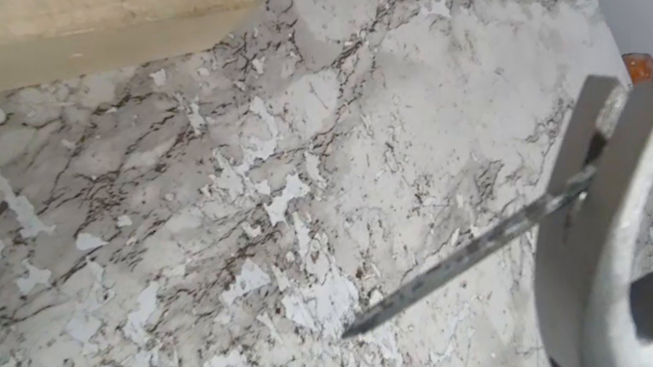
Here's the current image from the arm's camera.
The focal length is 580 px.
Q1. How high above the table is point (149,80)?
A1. 0.0 in

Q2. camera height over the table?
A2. 7.7 in

